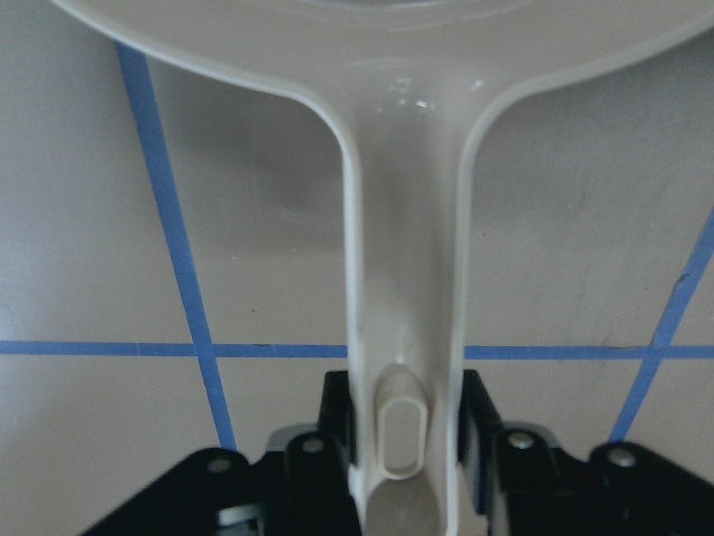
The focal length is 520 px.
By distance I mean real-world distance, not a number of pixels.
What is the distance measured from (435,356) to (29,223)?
186 millimetres

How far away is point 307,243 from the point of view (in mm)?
233

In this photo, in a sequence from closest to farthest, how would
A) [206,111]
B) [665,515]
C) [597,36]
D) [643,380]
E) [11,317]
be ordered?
1. [665,515]
2. [597,36]
3. [206,111]
4. [11,317]
5. [643,380]

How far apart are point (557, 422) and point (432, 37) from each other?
237 millimetres

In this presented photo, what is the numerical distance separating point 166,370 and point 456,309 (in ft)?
0.578

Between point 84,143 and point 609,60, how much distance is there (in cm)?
19.2

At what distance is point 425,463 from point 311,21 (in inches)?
5.76

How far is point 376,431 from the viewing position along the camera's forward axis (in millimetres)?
157

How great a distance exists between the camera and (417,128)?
0.537ft

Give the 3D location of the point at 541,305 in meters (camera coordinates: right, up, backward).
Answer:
(0.086, -0.019, -0.254)

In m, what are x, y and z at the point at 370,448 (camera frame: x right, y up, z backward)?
(0.001, -0.055, -0.158)

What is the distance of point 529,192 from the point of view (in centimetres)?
21.8

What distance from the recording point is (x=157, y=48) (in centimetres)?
15.9

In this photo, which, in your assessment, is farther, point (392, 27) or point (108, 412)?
point (108, 412)

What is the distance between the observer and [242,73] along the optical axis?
166 mm

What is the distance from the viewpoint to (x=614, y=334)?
265mm

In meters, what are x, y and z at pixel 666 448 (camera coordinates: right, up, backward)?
(0.188, -0.113, -0.324)

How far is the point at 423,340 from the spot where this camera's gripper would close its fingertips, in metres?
0.019

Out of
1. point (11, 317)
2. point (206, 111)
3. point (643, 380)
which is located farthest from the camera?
point (643, 380)

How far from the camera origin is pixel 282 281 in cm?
24.5

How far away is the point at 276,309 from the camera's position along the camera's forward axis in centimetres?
25.5

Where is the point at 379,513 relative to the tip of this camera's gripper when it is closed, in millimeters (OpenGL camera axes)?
(-7, -39, -6)

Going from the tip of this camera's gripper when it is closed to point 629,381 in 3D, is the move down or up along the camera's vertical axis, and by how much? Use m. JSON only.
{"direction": "down", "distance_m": 0.025}

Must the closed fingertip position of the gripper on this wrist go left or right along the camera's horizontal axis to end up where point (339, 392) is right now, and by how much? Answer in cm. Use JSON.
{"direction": "left", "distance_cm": 1.8}

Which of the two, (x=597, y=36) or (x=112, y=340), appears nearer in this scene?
(x=597, y=36)

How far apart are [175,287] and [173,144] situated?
7.3cm

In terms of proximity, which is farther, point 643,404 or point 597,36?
point 643,404
